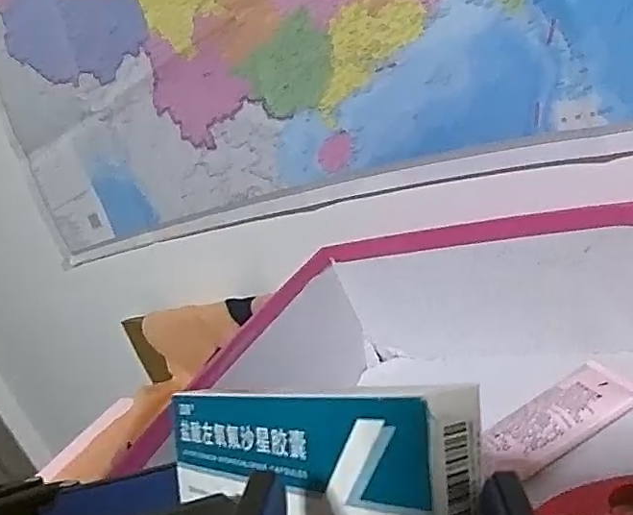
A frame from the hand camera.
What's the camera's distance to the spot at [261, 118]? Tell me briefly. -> Looks like 18.6 in.
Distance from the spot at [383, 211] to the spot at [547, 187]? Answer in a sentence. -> I'd say 5.1 in.
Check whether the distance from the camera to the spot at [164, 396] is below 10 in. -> No.
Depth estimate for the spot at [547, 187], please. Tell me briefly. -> Depth: 14.2 in.
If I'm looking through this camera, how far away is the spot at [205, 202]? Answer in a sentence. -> The spot at [205, 202] sits about 22.0 in away.
